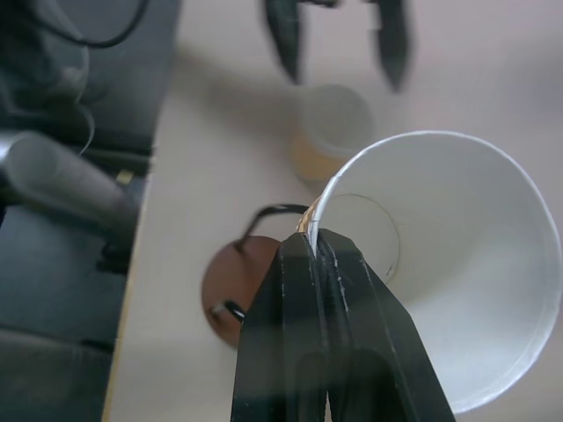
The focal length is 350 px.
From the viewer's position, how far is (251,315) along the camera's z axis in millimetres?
65

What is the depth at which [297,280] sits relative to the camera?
0.224 feet

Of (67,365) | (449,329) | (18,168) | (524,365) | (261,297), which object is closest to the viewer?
(261,297)

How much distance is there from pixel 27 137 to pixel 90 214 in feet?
0.408

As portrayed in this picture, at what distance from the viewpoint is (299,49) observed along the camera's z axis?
0.570 ft

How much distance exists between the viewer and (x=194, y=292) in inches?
12.31

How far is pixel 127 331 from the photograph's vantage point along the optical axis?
294 mm

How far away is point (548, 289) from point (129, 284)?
29.7 centimetres

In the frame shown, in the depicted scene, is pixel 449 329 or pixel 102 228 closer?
pixel 449 329

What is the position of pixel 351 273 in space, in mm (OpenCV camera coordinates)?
(15, 13, 70)

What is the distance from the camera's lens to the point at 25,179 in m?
0.389

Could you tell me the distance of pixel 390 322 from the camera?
2.47 inches

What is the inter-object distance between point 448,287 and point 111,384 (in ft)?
0.903

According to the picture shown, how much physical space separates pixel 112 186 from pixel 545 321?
1.715 feet

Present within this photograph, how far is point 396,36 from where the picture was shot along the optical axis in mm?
211

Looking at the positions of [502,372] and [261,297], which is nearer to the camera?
[261,297]

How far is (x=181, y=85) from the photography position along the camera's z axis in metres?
0.375

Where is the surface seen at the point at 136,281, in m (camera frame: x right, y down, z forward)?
(-0.124, 0.063, 0.307)

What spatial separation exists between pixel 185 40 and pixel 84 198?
0.242 m

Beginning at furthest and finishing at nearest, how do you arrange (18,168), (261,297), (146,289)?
(18,168) → (146,289) → (261,297)

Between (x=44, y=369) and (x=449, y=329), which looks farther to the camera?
(x=44, y=369)

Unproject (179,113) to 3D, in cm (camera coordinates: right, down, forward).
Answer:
(-10.3, -10.3, 36.5)

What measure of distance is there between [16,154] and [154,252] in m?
0.215
